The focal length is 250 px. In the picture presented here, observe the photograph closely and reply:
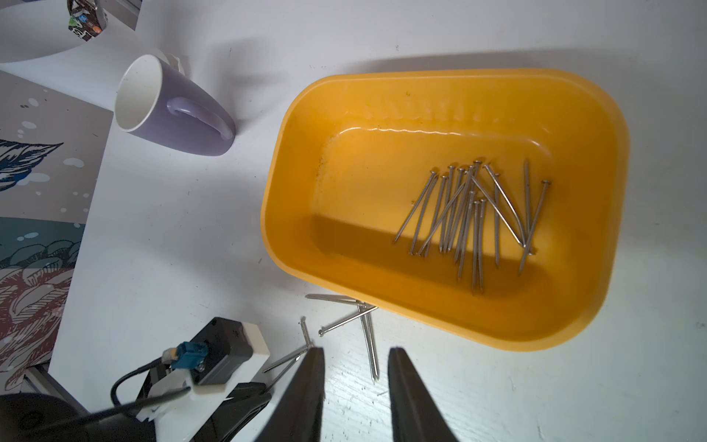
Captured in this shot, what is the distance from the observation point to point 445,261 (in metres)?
0.220

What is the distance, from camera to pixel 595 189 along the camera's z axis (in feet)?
0.503

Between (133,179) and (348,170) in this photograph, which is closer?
(348,170)

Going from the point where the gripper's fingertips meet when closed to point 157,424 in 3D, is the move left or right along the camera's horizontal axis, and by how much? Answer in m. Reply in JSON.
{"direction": "left", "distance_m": 0.134}

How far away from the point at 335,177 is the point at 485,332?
18.9cm

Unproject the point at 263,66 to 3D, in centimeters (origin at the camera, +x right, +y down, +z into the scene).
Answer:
(-12.4, -19.2, 33.8)

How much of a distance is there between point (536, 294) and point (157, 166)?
51.6 cm

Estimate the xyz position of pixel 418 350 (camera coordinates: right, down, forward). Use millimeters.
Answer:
(57, 109, 221)

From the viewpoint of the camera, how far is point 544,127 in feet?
0.632

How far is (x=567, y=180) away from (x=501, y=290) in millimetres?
93

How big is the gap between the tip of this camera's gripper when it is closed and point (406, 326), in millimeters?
146

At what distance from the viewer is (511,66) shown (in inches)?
8.83

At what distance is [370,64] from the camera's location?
0.911 ft

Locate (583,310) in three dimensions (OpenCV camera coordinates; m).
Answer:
(0.124, 0.047, 0.134)

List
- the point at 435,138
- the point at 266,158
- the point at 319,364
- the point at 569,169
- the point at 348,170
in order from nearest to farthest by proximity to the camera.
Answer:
1. the point at 319,364
2. the point at 569,169
3. the point at 435,138
4. the point at 348,170
5. the point at 266,158

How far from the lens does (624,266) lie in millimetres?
178

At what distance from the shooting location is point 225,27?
37.9 cm

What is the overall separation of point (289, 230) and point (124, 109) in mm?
226

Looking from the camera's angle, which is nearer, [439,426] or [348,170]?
[439,426]

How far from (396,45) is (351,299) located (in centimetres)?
25.6

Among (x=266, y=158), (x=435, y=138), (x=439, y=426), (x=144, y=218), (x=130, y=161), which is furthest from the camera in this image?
(x=130, y=161)

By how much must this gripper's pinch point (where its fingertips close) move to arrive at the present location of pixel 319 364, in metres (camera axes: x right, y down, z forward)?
(-0.013, -0.004, -0.009)

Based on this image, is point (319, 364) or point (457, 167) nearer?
point (319, 364)

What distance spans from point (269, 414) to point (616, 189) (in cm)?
34.1

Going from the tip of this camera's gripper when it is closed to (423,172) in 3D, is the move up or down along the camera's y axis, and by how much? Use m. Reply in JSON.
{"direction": "up", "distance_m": 0.091}

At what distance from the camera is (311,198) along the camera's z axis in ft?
0.896

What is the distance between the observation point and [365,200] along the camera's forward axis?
10.03 inches
